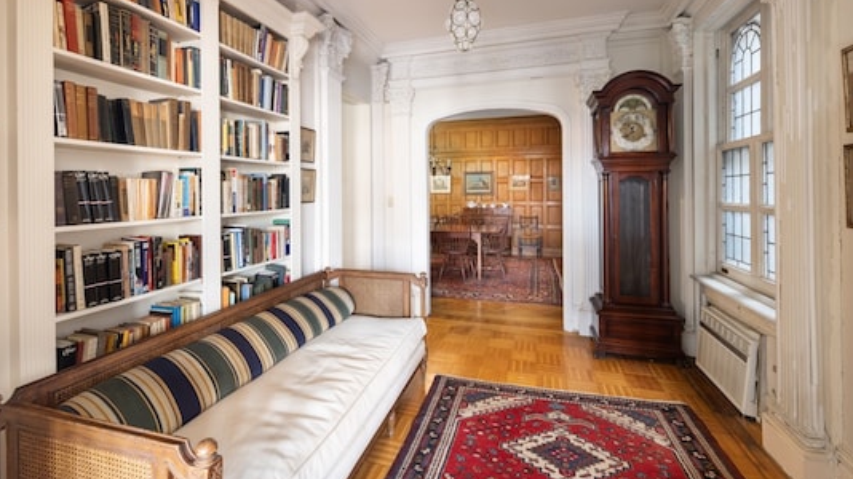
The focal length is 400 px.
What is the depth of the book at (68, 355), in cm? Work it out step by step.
Opposite edges: (65, 338), (66, 368)
Real size ≈ 11.7 cm
Apparent size = √((66 - 65)² + (368 - 338)²) = 30 px
Depth = focal length × real size / apparent size = 400 × 11.7 / 30 = 156.0 cm
